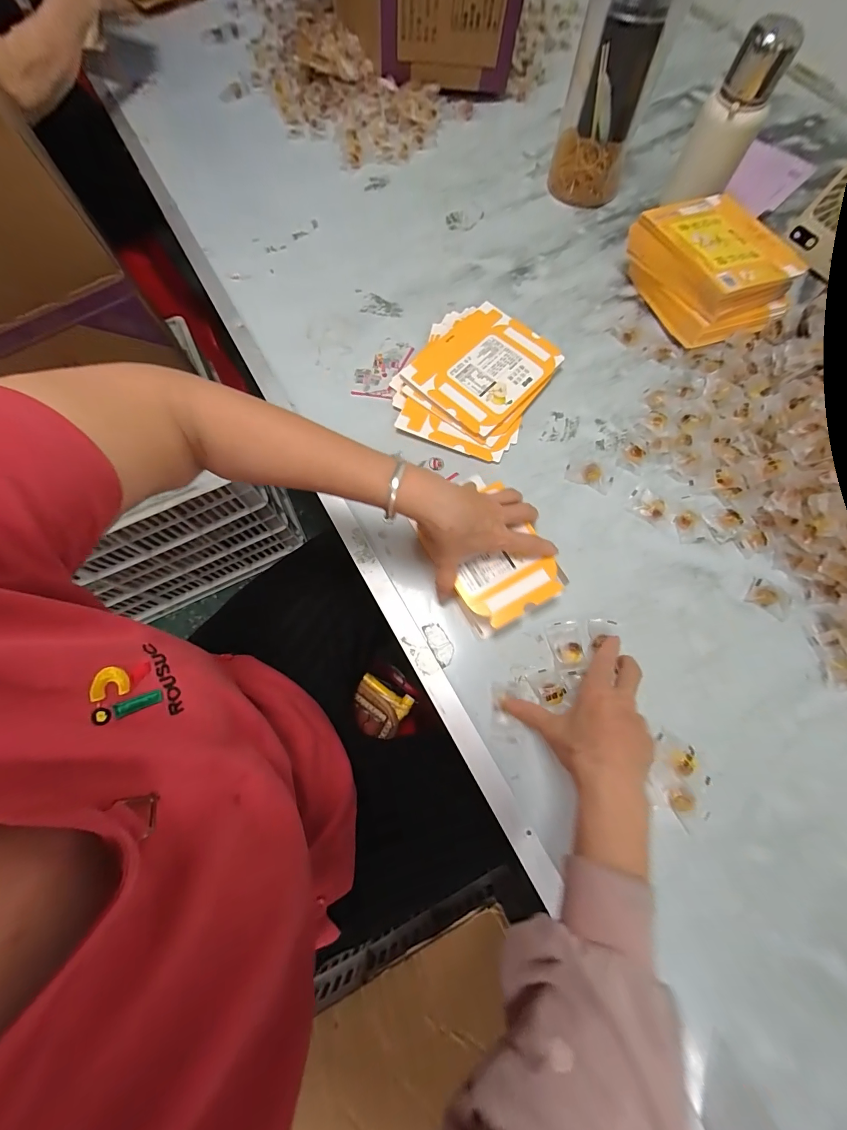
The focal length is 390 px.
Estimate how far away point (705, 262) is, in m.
0.48
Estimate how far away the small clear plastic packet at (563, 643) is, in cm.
40.3
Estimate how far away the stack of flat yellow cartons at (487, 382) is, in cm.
50.6
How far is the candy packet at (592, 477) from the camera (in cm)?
46.8
